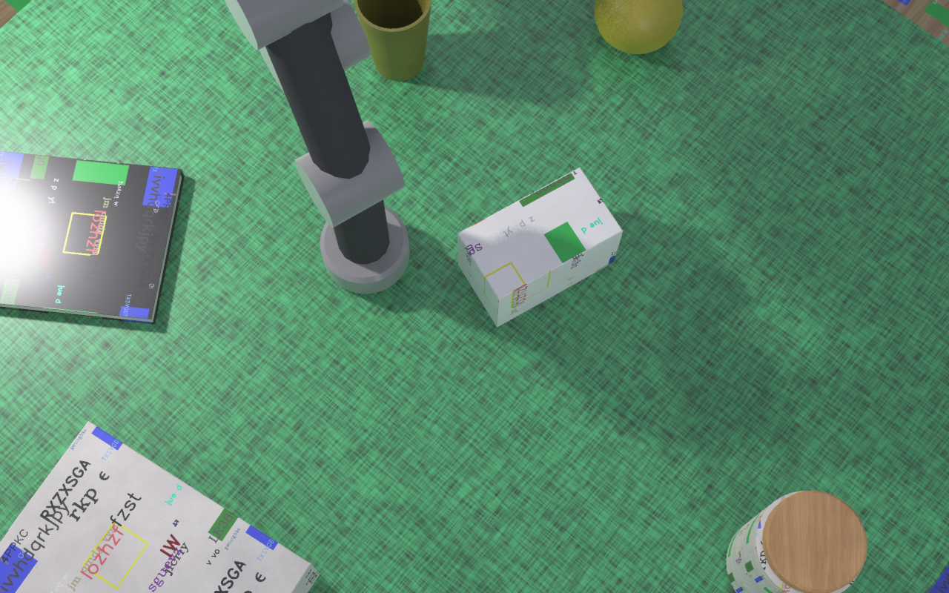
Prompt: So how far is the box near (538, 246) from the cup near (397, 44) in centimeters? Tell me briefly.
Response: approx 22.3 centimeters

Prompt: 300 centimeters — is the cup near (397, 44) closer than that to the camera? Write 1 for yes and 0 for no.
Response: 1

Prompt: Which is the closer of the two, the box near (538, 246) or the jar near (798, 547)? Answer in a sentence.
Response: The jar is nearer.

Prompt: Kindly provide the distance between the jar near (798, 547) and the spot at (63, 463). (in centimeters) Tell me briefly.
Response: ~56.8 centimeters

